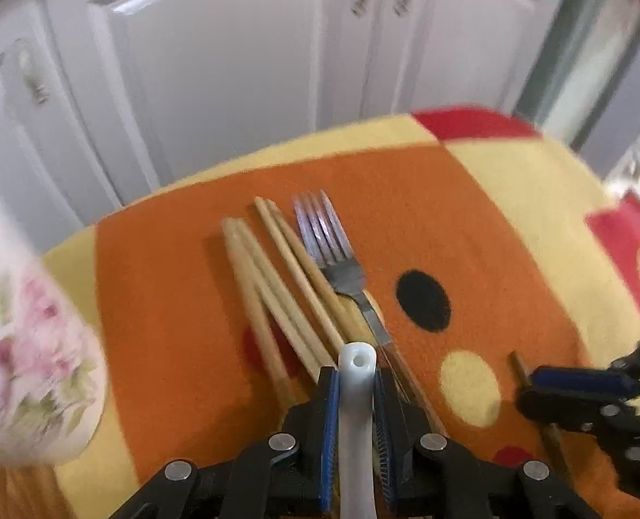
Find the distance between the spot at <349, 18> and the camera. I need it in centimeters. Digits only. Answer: 40.7
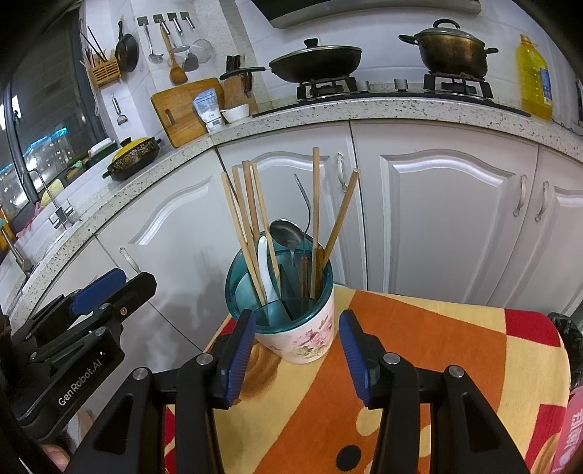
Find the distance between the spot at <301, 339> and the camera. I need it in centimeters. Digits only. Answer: 21.9
